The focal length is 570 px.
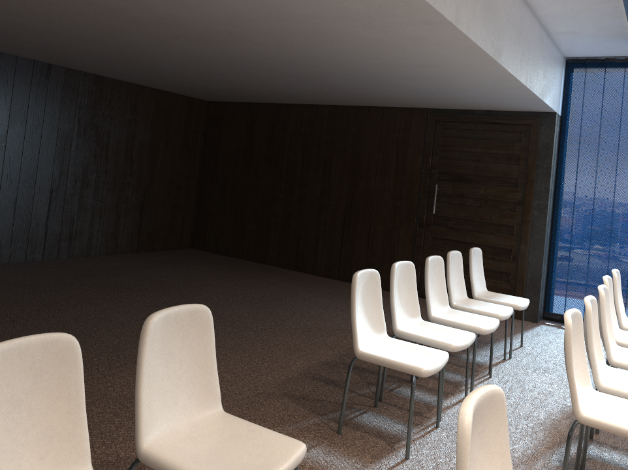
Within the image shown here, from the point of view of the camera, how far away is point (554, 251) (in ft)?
22.4

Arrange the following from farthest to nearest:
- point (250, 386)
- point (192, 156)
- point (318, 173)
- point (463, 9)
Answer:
point (192, 156)
point (318, 173)
point (250, 386)
point (463, 9)

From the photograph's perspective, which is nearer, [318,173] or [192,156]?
[318,173]

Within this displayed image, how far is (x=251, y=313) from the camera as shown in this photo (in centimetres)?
589

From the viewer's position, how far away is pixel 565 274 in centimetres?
681

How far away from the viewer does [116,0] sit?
361cm

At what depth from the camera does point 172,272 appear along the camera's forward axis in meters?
7.49

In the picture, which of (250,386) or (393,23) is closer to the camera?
(393,23)

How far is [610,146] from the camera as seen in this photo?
6.45 meters

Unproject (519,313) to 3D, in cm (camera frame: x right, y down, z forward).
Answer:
(240, 90, 688)

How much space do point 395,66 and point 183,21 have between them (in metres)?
1.86

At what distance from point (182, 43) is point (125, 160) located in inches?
147

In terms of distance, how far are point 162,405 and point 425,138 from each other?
19.2 ft

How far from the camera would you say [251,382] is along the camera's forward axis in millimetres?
4080

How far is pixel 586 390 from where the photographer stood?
3105 millimetres

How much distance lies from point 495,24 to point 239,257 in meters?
5.89

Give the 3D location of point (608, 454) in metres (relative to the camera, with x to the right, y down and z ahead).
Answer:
(1.73, 1.27, 3.57)

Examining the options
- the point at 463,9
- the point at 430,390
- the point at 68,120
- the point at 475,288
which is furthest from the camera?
the point at 68,120

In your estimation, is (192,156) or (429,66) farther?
(192,156)

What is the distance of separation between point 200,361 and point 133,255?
250 inches

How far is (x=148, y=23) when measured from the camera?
13.7 feet

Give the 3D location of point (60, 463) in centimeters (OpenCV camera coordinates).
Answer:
(-76, 68, 184)

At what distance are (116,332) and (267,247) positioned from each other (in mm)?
4097
